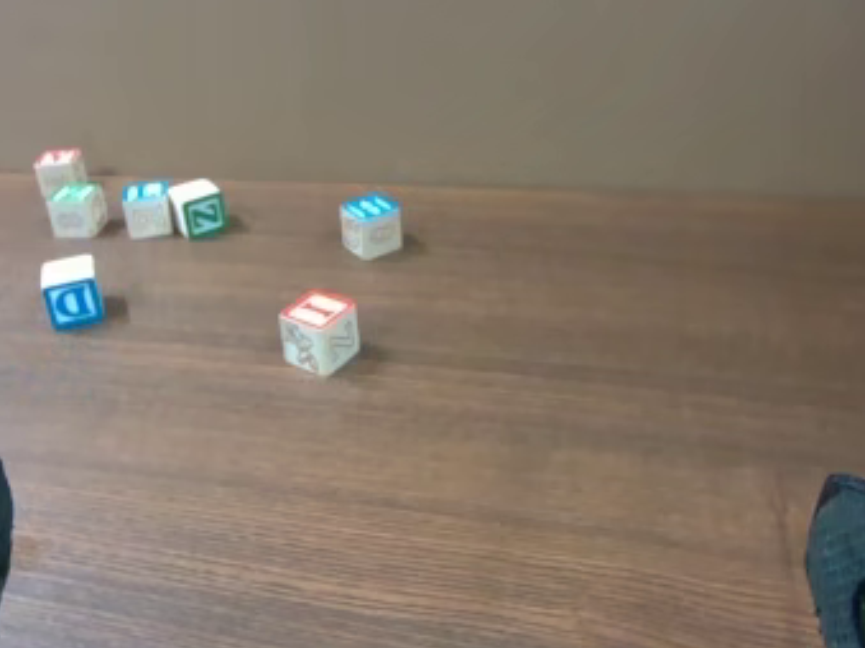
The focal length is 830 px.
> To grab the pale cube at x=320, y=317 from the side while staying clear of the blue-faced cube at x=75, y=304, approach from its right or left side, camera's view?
right
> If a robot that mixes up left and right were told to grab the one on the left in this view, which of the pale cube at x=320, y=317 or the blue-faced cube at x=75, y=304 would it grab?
the pale cube
